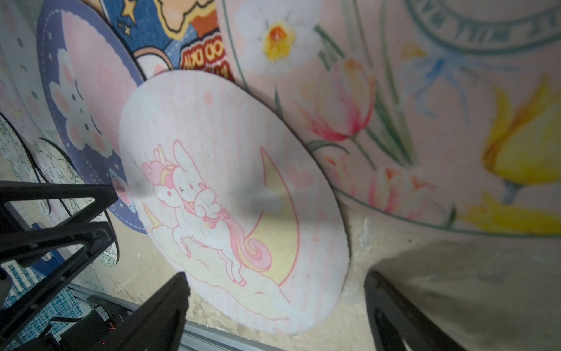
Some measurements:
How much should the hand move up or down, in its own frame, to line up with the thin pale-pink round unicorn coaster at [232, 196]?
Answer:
up: 0.9 inches
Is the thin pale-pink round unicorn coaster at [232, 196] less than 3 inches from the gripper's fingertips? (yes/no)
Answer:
yes
